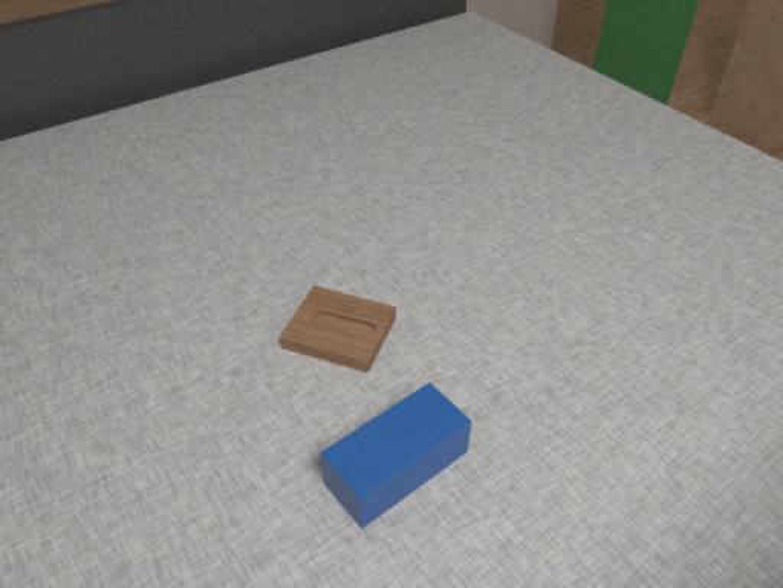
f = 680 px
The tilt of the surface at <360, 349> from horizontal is 1 deg.
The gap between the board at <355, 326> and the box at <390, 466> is 59 mm.
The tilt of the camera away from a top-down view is 47 deg.
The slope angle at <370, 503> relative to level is 89 deg.
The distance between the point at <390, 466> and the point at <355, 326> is 157 mm.
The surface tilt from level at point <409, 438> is 0 deg.
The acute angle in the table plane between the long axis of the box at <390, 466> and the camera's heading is 51 deg.
